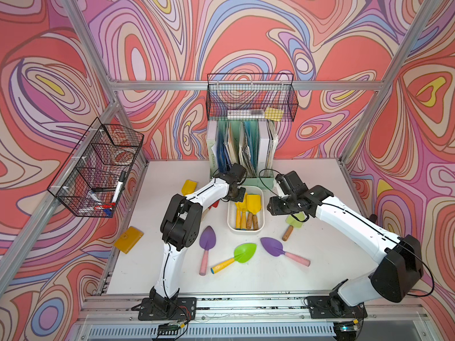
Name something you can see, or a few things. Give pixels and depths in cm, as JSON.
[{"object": "green scoop yellow handle", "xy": [243, 253], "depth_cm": 87.8}, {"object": "yellow sponge in basket", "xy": [272, 113], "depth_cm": 92.7}]
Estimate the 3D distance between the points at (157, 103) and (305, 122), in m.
0.75
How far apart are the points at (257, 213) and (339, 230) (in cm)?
49.2
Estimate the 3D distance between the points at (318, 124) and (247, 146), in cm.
42.0
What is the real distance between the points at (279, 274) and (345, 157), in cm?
80.6
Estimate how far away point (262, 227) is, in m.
0.89
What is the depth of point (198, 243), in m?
0.91
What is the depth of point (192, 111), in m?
1.04
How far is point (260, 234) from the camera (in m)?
0.94
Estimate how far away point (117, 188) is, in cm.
70.5
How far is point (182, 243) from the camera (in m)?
0.56
